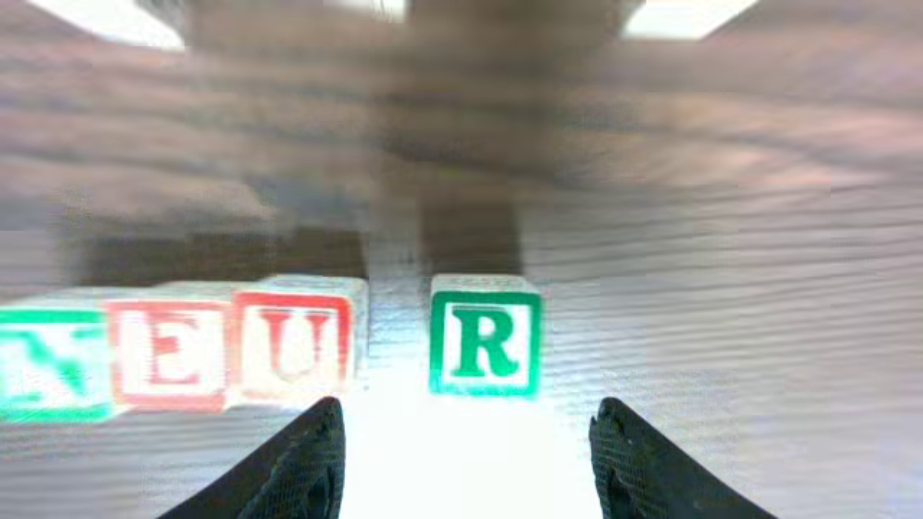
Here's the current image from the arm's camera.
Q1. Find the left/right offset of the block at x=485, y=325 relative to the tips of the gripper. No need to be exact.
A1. Right by 6mm

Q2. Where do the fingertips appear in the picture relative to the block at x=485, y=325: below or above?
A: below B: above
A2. A: below

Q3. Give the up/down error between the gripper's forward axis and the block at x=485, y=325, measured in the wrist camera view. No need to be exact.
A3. Up by 10mm

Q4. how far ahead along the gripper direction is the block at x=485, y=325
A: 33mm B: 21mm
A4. B: 21mm

